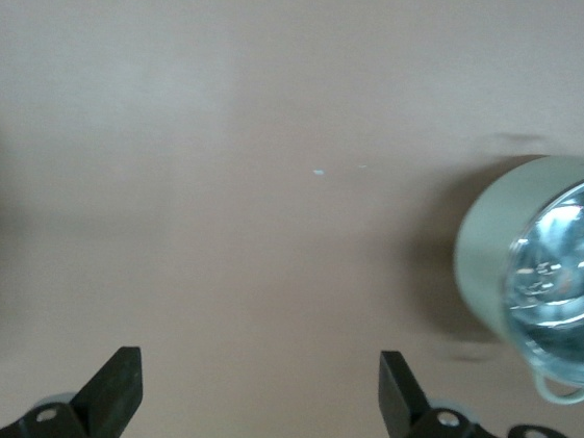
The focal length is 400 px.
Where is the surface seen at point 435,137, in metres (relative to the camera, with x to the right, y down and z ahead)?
(0.183, -0.103, 0.516)

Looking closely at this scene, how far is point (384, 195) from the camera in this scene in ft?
1.74

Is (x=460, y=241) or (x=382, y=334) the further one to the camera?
(x=382, y=334)

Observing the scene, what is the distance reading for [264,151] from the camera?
20.34 inches

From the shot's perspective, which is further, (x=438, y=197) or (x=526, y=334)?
(x=438, y=197)

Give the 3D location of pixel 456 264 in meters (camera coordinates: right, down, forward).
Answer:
(0.215, 0.060, 0.530)

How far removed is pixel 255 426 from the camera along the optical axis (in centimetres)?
60.3

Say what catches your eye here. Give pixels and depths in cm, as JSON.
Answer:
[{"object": "pot", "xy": [481, 258], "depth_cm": 45.9}]

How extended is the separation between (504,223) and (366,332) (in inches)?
9.53

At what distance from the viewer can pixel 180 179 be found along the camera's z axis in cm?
52.2

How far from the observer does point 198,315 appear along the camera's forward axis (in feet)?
1.85

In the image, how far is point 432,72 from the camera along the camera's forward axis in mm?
499

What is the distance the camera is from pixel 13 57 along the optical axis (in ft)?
1.60

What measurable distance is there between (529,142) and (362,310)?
310 millimetres

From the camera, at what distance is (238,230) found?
53.7 cm

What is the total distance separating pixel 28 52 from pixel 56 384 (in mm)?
460

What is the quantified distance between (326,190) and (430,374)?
1.025ft

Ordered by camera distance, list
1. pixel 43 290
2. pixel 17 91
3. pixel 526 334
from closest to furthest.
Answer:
pixel 526 334 < pixel 17 91 < pixel 43 290
